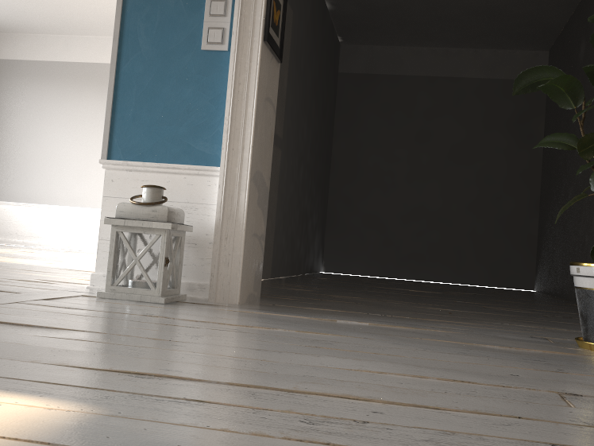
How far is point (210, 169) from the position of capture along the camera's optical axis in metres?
3.12

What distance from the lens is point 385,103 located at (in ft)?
29.7

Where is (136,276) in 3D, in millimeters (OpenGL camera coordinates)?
(-652, -216, -2862)

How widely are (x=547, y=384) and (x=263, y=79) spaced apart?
2.03 meters

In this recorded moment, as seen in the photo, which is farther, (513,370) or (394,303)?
(394,303)

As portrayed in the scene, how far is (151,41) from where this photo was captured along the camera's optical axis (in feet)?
10.6

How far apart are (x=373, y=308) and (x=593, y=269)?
1.35 m

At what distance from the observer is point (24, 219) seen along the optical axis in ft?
32.2

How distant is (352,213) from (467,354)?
706 cm

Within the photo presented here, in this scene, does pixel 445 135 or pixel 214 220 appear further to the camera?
pixel 445 135

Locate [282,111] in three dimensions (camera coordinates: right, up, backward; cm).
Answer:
(-12, 93, -583)

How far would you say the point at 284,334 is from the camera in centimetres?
215

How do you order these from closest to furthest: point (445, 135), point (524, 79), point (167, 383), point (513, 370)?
1. point (167, 383)
2. point (513, 370)
3. point (524, 79)
4. point (445, 135)

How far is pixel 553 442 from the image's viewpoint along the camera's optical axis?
3.49ft

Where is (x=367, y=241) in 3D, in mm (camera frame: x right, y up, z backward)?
(901, -233, -9007)

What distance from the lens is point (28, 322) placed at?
1.93 m

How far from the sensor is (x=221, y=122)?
3.15 meters

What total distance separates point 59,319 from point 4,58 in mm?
9091

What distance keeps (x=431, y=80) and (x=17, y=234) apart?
601 centimetres

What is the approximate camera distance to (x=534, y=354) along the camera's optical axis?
2164mm

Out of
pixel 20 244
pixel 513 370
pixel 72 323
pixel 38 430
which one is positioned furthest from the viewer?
pixel 20 244

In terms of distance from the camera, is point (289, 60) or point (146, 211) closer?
point (146, 211)

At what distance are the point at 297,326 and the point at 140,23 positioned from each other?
1.70 m
